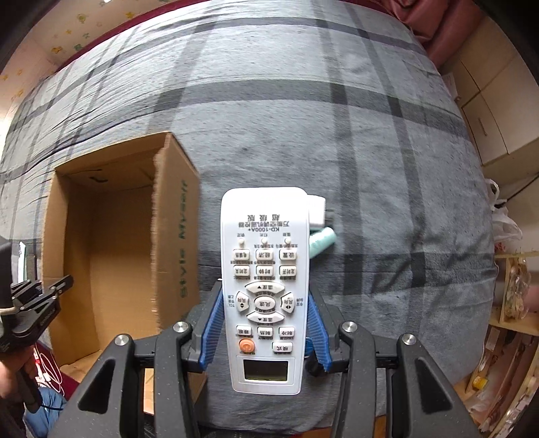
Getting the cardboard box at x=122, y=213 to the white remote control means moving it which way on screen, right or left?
right
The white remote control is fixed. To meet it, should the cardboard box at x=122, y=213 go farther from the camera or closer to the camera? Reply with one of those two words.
closer
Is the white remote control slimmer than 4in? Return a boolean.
true
